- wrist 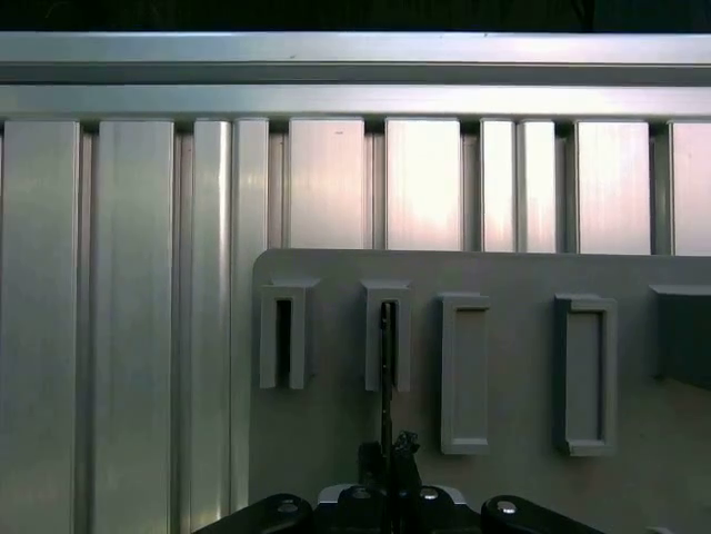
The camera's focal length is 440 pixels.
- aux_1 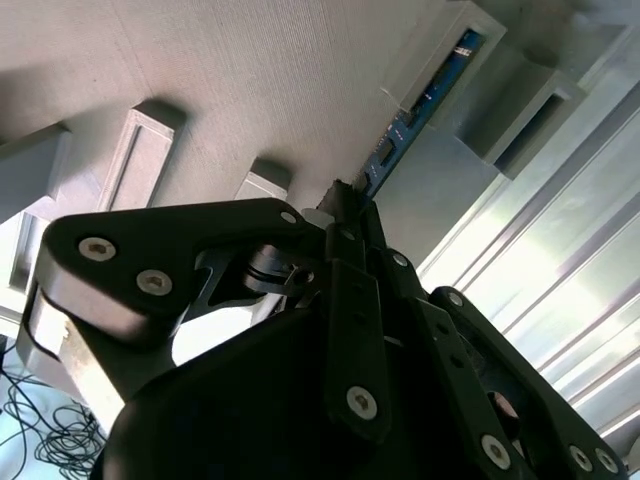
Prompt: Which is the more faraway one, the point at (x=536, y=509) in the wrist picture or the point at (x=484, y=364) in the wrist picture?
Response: The point at (x=484, y=364) in the wrist picture

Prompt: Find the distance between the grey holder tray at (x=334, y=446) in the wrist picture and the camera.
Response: 7 in

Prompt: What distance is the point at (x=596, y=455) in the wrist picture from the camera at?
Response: 6 in

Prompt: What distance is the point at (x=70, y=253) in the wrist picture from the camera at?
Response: 7 in

